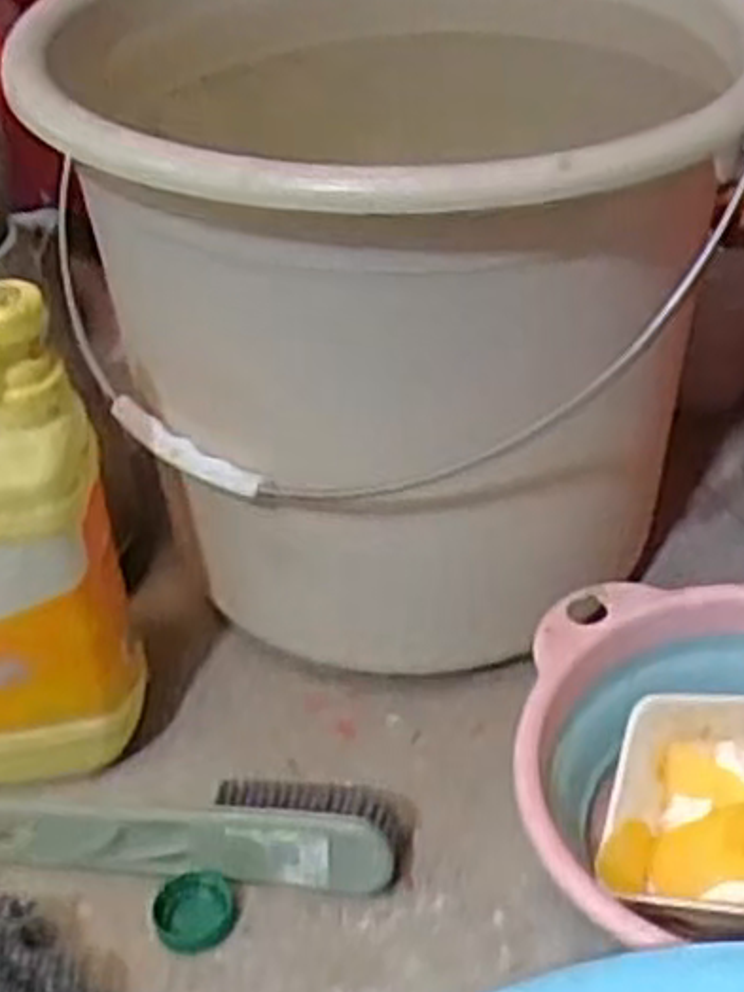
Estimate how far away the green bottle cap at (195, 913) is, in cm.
53.4
